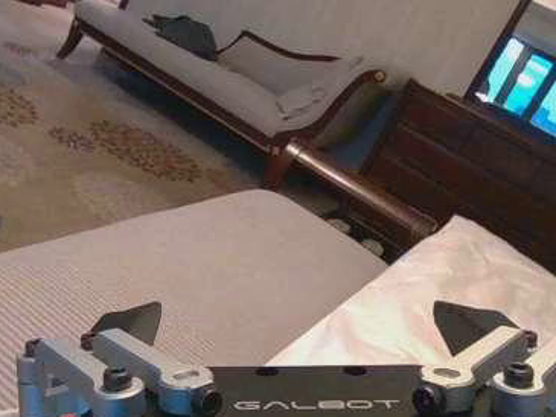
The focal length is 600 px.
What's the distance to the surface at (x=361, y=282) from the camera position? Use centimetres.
around 139.0 cm
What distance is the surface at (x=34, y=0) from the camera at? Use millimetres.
around 4281 mm
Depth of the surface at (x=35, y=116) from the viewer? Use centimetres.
around 250.5 cm
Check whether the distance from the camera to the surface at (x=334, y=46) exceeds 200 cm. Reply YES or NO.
YES
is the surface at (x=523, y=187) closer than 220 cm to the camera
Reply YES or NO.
NO
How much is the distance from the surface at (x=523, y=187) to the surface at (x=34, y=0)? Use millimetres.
around 3579 mm
